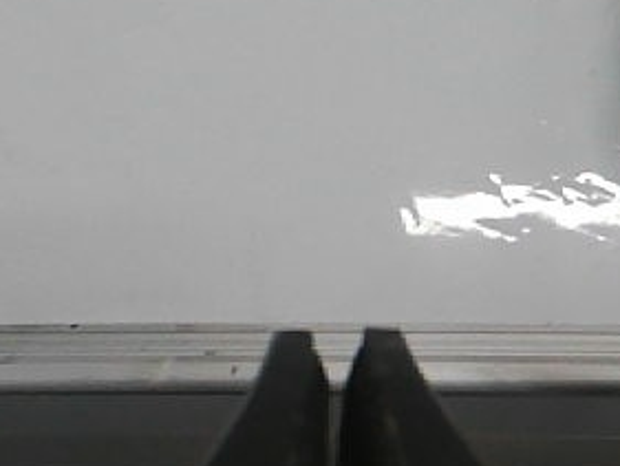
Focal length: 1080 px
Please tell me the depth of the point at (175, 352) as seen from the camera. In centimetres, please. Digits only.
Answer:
33.1
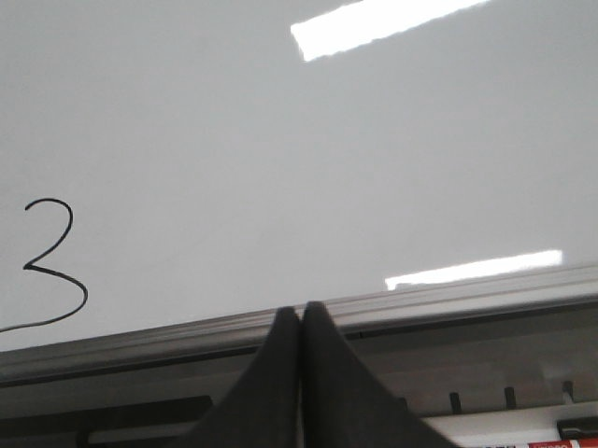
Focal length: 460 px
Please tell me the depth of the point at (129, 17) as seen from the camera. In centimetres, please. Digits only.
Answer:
36.4
